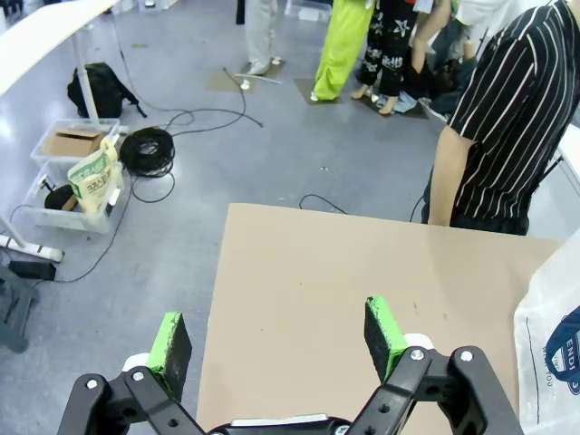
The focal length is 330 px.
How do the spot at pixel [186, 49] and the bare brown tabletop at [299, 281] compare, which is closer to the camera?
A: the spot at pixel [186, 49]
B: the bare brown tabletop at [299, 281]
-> B
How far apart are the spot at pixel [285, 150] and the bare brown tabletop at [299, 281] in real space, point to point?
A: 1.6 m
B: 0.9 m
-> A
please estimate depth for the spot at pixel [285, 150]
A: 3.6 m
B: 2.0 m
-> B
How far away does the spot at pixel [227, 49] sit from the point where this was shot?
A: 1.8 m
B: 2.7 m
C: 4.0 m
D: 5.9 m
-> B
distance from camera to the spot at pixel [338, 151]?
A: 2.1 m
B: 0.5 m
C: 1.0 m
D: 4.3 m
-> A
